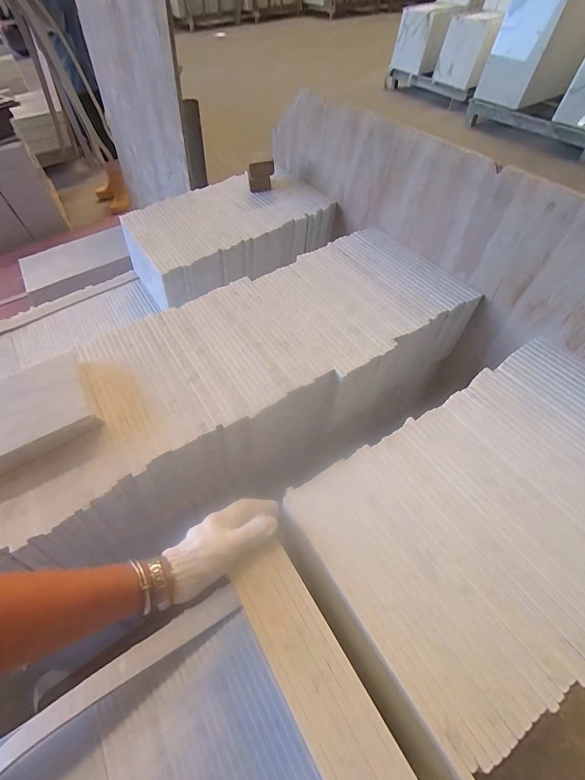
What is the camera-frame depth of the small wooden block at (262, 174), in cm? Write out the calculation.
Edge pixels: (260, 161), (260, 192)
True size across the view: about 8.0 cm
Apparent size = 192 - 161 = 31 px
Focal length: about 360 px
Depth = focal length * true size / apparent size = 360 * 8.0 / 31 = 92.9 cm
